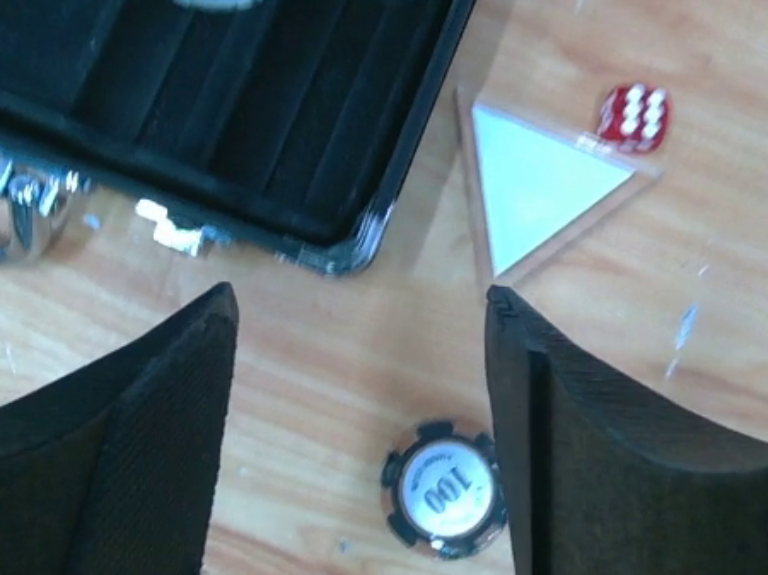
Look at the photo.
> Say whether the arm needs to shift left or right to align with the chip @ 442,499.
right
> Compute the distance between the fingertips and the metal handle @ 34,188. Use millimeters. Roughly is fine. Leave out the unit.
114
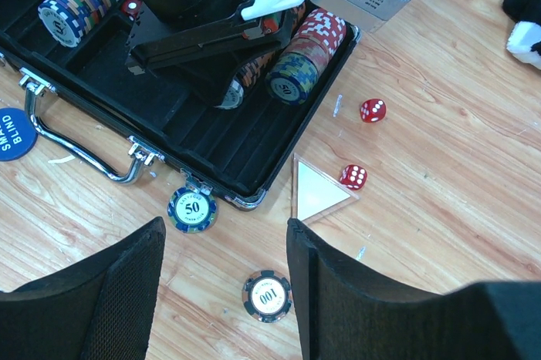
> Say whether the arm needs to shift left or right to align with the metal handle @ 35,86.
left
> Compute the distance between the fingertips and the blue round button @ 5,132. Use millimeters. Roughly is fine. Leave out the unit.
235
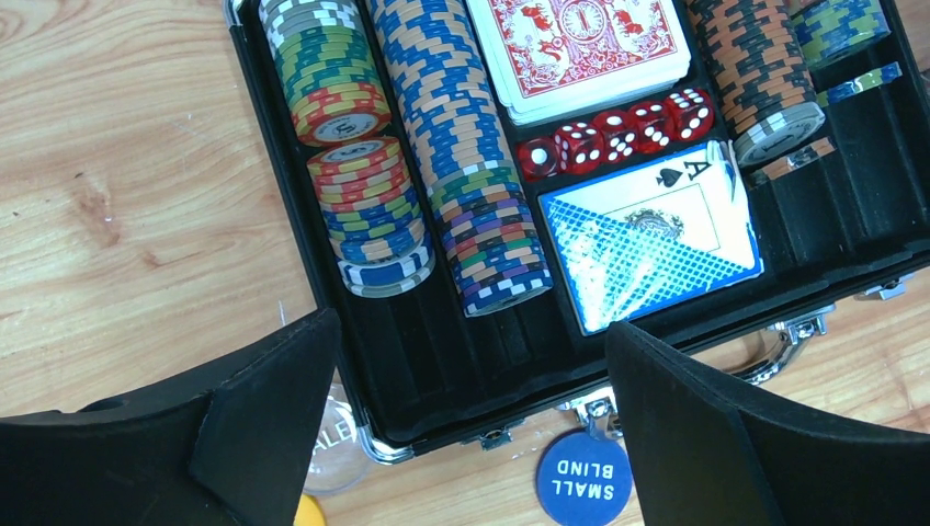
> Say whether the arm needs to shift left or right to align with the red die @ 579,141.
right
